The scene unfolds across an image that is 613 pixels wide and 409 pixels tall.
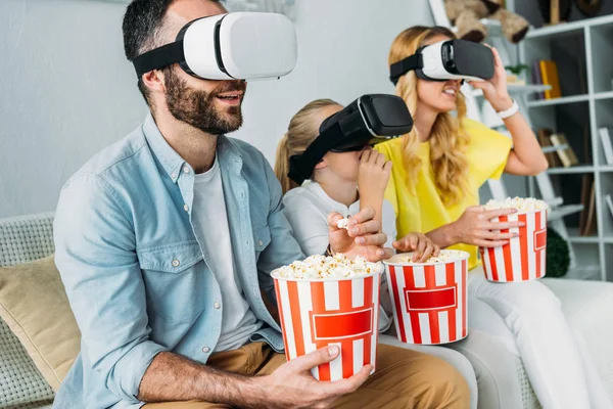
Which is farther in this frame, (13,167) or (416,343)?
(13,167)

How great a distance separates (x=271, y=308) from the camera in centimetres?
146

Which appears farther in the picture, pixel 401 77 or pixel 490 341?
pixel 401 77

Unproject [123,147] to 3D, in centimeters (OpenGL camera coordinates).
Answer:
(-34, 11, -123)

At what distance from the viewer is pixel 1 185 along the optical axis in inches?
64.0

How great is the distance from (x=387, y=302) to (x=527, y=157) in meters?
0.82

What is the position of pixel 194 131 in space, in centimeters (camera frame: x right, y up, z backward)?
(-22, 14, -127)

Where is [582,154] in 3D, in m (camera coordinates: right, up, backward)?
(1.67, 0.30, -3.96)

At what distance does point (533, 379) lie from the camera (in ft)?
5.07

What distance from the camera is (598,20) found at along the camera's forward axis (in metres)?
3.43

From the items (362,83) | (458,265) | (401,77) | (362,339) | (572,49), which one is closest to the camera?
(362,339)

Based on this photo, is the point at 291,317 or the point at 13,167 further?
the point at 13,167

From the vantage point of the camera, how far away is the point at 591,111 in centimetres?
350

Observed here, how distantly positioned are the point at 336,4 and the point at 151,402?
1831mm

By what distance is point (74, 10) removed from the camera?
5.76 ft

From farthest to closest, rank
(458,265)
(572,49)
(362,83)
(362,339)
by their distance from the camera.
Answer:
(572,49) > (362,83) > (458,265) > (362,339)

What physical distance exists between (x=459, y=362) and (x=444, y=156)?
787mm

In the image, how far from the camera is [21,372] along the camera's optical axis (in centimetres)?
135

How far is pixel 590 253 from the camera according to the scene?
12.6ft

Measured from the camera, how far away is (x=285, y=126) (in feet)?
7.71

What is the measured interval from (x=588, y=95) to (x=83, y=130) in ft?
9.01

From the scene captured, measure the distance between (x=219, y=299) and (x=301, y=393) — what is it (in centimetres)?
30

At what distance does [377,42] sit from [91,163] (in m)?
1.77
